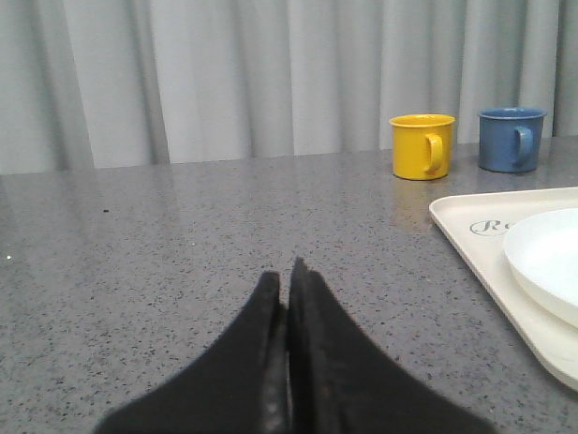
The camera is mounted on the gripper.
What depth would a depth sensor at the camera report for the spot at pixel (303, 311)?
The depth is 9.7 cm.
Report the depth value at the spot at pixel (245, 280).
I'd estimate 35.0 cm.
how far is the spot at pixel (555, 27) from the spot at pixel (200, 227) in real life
Looks like 57.9 cm.
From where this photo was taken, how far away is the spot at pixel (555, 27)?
Its depth is about 64.9 cm.
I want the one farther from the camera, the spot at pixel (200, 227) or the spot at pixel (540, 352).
The more distant is the spot at pixel (200, 227).
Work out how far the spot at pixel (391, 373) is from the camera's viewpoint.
7.3 cm.
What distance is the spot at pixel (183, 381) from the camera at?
Approximately 7.0 cm.
